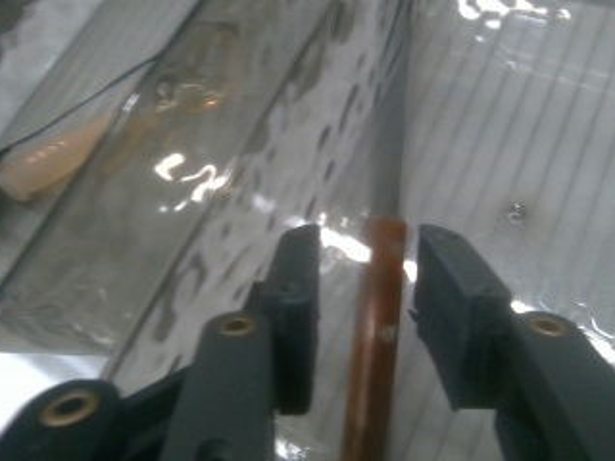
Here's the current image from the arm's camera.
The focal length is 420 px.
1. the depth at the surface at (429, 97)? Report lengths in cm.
18.9cm
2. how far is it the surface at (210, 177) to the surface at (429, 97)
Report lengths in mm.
105mm
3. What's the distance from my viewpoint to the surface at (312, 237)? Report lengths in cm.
9.9cm
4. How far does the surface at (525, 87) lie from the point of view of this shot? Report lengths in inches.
7.1in
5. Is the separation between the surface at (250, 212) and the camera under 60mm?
No
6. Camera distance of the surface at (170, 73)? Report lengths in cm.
13.5cm
